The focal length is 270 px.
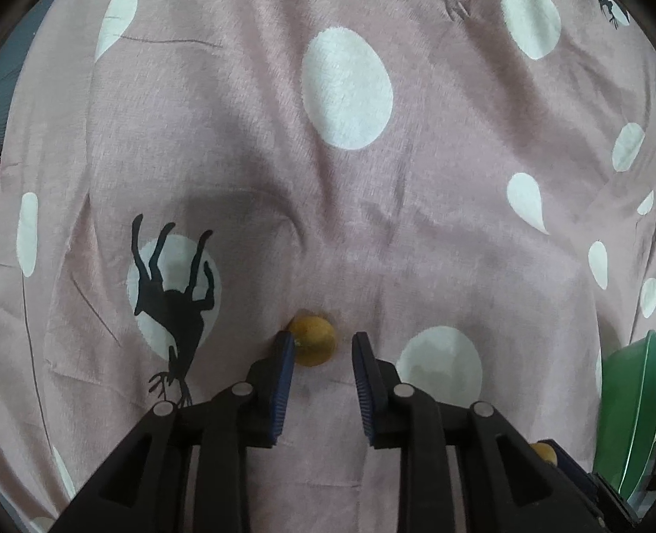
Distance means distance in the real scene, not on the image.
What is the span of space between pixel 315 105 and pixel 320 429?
6.66 inches

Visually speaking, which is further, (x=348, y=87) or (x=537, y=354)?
(x=537, y=354)

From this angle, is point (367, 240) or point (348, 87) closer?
point (348, 87)

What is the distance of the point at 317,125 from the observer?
12.3 centimetres

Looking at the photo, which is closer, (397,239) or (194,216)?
(194,216)

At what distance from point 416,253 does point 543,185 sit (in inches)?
6.88

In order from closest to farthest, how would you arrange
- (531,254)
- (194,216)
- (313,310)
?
(194,216)
(313,310)
(531,254)

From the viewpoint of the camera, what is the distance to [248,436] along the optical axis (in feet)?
0.21

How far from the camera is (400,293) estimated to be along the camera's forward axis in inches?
6.34

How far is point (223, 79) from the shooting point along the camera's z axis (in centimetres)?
9.3

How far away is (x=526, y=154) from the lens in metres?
0.17

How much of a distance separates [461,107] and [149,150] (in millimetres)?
202

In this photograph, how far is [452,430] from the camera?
0.06m

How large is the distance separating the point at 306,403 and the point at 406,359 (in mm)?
63

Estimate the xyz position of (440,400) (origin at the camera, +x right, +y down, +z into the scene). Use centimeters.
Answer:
(7.0, 8.2, 13.8)

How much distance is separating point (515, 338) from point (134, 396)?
258 mm

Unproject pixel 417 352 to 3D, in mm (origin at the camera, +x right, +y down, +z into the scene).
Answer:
(55, 52, 149)

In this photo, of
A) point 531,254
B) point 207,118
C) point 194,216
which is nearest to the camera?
point 207,118

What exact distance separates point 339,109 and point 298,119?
0.87 inches

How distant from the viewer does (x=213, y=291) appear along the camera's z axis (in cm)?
12.4

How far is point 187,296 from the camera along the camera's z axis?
125 millimetres

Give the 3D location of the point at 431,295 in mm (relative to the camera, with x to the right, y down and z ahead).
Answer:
(67, 19, 163)

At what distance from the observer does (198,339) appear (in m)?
0.12
